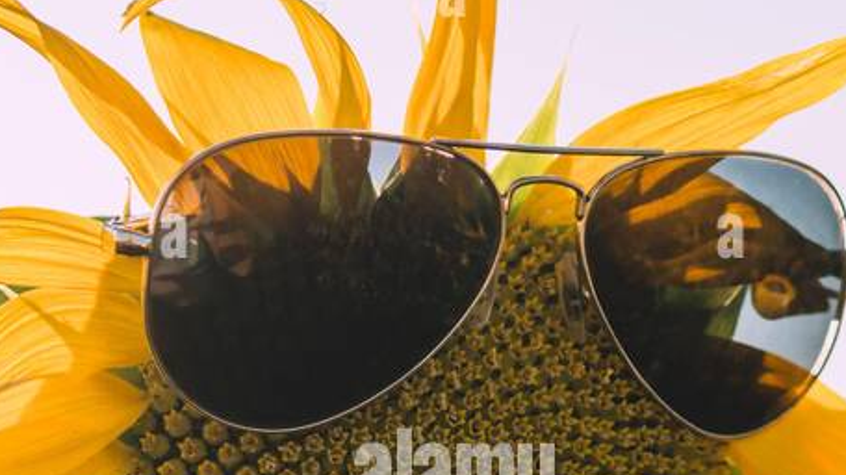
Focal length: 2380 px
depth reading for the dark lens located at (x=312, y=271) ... 16.6 inches
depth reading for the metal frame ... 17.5 inches
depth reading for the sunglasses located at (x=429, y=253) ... 16.9 inches
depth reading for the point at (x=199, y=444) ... 17.0 inches
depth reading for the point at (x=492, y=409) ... 17.6 inches
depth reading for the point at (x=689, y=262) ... 17.6 inches
